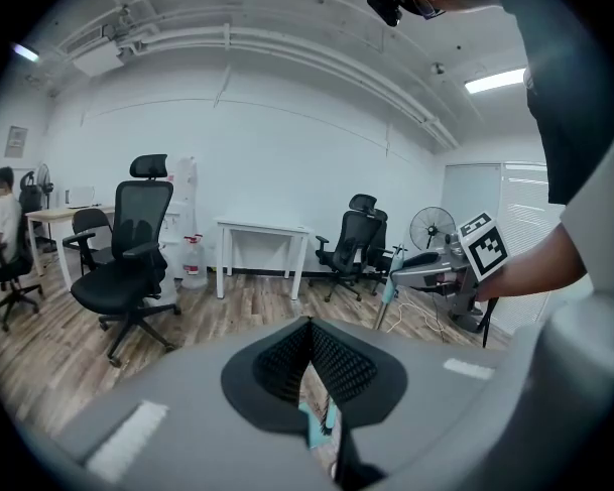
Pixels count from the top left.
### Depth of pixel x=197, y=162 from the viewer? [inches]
52.3

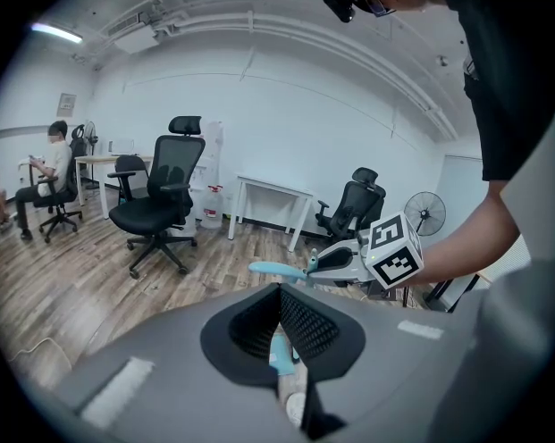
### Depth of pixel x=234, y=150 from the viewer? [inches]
63.4

